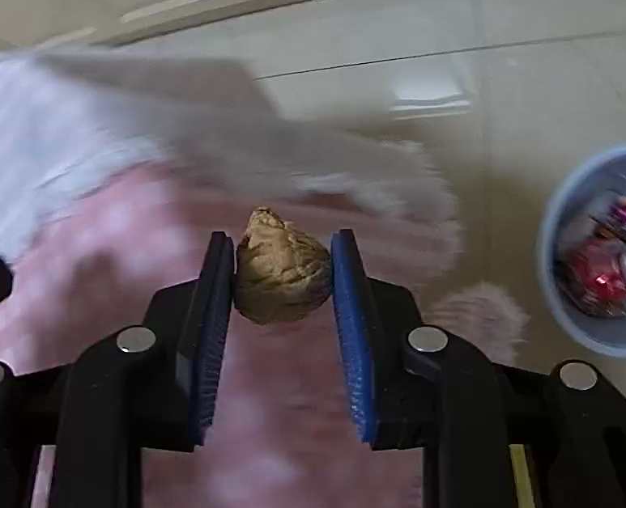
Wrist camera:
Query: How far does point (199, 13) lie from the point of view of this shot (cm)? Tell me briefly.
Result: Depth: 101.8 centimetres.
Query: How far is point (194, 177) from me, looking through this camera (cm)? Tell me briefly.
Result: Roughly 22.3 centimetres.
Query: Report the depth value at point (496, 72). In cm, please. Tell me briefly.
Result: It's 81.0 centimetres away.
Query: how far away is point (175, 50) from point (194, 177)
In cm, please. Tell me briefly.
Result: Somewhere around 106.3 centimetres.
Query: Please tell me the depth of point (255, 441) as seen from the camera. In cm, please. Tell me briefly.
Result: I'd estimate 17.4 centimetres.
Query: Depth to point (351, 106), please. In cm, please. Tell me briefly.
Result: 93.2 centimetres from the camera.
